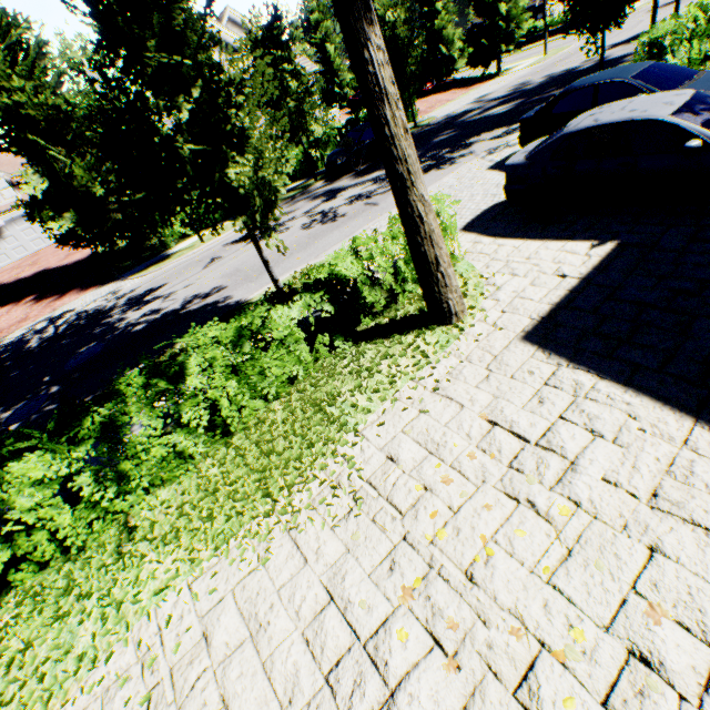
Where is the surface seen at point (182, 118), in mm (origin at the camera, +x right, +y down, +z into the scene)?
(-2739, -3761, 5637)

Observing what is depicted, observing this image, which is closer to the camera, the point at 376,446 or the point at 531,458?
the point at 531,458

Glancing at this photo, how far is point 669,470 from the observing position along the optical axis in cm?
318

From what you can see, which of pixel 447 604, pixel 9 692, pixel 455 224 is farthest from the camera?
pixel 455 224

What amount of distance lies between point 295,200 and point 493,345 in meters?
16.0

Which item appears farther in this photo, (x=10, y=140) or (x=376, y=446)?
(x=10, y=140)

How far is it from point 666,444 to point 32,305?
25.0m

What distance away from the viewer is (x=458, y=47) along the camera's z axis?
3167cm

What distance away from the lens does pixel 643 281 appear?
5152 millimetres

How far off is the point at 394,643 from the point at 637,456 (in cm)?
278

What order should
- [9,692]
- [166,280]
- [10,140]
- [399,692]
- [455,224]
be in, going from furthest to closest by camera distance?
1. [10,140]
2. [166,280]
3. [455,224]
4. [9,692]
5. [399,692]

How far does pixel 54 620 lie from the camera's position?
4.05m

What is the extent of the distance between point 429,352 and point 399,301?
168 centimetres

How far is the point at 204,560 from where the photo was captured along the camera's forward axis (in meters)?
4.05

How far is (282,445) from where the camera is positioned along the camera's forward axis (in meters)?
4.98

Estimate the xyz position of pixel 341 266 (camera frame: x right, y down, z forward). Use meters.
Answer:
(-0.25, -1.57, 6.31)

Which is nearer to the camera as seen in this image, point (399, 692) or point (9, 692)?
point (399, 692)

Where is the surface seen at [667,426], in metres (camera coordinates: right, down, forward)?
(3.07, 0.70, 3.48)

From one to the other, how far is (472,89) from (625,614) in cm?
3534

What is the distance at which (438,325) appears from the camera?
5957 mm

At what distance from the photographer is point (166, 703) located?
310 centimetres

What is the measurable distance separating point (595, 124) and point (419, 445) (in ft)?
21.3

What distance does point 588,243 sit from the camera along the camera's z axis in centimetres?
637
